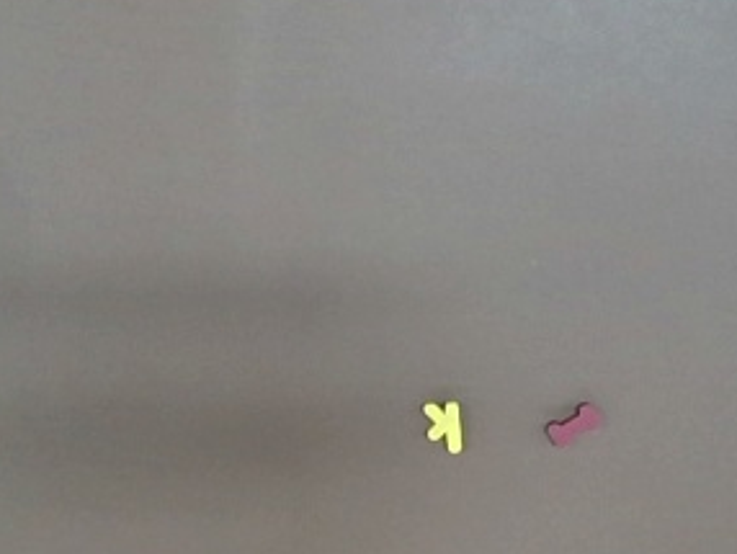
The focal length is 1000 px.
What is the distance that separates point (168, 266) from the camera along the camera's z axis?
633 millimetres

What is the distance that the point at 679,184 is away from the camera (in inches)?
23.91

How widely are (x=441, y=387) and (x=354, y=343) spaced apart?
6.2cm

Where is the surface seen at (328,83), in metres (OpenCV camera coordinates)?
(-0.024, -0.117, 0.610)

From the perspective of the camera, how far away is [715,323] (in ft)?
2.03

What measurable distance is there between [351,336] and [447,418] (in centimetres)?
8.0

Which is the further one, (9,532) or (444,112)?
(9,532)

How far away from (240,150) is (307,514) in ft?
0.79

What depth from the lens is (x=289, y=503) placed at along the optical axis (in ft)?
2.14

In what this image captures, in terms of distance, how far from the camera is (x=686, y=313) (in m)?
0.62

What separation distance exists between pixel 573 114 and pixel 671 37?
7.3cm

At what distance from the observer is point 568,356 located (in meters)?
0.63

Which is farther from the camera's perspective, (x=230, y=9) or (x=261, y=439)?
(x=261, y=439)

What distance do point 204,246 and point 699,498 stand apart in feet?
1.17

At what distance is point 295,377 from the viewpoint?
64.0 centimetres

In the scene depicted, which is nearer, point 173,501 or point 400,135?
point 400,135

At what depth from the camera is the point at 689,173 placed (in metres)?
0.61

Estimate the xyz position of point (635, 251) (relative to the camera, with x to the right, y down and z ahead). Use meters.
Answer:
(0.165, -0.016, 0.615)

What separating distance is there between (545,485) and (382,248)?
18.7cm

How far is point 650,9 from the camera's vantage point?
59.2 cm

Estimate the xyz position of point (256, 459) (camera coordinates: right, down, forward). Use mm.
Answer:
(-73, 119, 650)
